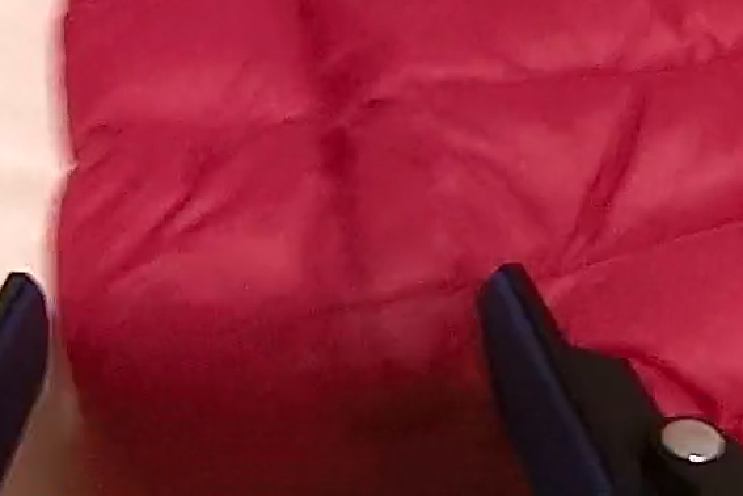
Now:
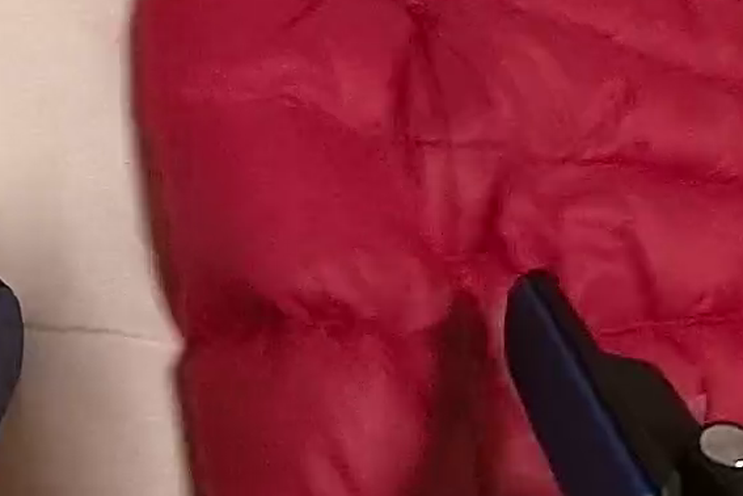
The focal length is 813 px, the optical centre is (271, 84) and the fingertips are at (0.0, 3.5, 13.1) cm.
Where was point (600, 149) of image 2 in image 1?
[592, 240]
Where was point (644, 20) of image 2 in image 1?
[671, 17]
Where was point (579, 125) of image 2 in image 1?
[561, 217]
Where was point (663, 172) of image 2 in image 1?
[698, 230]
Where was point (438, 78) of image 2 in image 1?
[359, 220]
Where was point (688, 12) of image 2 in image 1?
out of view
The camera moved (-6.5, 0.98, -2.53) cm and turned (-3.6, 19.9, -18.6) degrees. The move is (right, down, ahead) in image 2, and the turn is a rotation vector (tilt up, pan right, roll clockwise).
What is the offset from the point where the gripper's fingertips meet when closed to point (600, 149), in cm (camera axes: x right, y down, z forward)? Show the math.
Match in image 1: (592, 240)
Lens distortion: significant, but it mostly cancels in the depth
Without the rotation = (592, 240) rotated by (3.6, -19.9, 18.6) degrees = (244, 224)
Disparity in x = 244 - 600 = -356 px
Pixels from centre = 244 - 271 = -27 px
Depth = (focal length * move right - pixels from centre * move ahead) / disparity = (813 * (-6.5) - (-27) * (-2.53)) / (-356) = (-5284.5 - 68.31) / (-356) = -5352.81 / (-356) = 15.0 cm
Right of the camera: about 6.5 cm
Down from the camera: about 1.3 cm
From the fingertips = (right, down, depth) - fingertips = (6.5, 1.3, 15.0) - (0.0, 3.5, 13.1) = (6.5, -2.2, 1.9) cm
Would the fingertips close on that exact spot? no
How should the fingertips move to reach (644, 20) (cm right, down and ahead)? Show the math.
Match in image 1: (671, 17)
Lens distortion: significant, but it mostly cancels in the depth
Without the rotation = (671, 17) rotated by (3.6, -19.9, 18.6) degrees = (374, 51)
Disparity in x = 374 - 644 = -270 px
Pixels from centre = 374 - 271 = 103 px
Depth = (focal length * move right - pixels from centre * move ahead) / disparity = (813 * (-6.5) - 103 * (-2.53)) / (-270) = (-5284.5 - (-260.59)) / (-270) = -5023.91 / (-270) = 18.6 cm
Right of the camera: about 9.2 cm
Down from the camera: about -1.6 cm
From the fingertips = (right, down, depth) - fingertips = (9.2, -1.6, 18.6) - (0.0, 3.5, 13.1) = (9.2, -5.1, 5.5) cm
Would the fingertips close on that exact spot? no
